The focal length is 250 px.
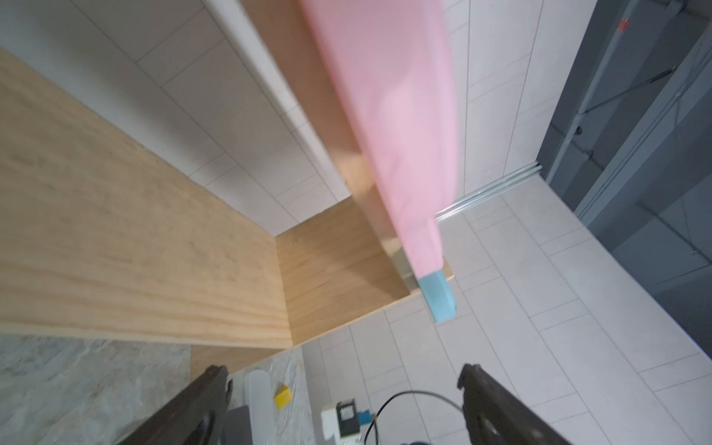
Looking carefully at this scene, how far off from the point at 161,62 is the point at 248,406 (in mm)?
594

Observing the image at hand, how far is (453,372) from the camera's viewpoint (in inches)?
27.40

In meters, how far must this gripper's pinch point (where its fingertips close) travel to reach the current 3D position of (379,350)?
0.76

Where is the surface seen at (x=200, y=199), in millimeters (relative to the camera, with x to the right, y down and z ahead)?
(-196, -44, 336)

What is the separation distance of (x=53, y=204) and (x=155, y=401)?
324mm

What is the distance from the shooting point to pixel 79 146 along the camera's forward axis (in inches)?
8.71

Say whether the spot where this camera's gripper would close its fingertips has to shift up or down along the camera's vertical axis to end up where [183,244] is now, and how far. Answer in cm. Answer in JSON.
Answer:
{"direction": "up", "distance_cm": 3.9}

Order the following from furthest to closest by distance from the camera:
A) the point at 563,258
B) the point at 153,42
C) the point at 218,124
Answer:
the point at 563,258, the point at 218,124, the point at 153,42

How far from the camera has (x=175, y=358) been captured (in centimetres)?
42.6

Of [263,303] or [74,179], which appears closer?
[74,179]

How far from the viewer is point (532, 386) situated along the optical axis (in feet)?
2.05

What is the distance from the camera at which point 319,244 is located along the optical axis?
0.44 meters

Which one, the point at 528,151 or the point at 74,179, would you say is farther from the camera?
the point at 528,151

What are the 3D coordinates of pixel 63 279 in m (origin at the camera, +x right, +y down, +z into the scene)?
(-0.198, 0.029, 0.174)

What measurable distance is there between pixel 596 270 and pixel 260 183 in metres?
0.89

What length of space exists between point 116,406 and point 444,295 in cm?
43.9

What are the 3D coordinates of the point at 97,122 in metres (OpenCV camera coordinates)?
(-0.245, -0.103, 0.246)

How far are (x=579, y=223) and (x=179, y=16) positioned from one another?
99.5 centimetres

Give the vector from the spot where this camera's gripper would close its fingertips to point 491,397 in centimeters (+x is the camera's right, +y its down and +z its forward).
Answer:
(4.3, -0.6, -2.2)

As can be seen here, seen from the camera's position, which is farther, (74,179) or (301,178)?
(301,178)

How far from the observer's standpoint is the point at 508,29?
447 mm

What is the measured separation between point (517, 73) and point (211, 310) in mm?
688

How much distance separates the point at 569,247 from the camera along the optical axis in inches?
27.59

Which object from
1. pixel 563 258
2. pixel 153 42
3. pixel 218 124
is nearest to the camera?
pixel 153 42

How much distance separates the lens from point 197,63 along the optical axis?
377 millimetres

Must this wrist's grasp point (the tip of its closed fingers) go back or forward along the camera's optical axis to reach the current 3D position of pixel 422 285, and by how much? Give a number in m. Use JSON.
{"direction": "forward", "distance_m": 0.105}

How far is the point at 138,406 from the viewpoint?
13.85 inches
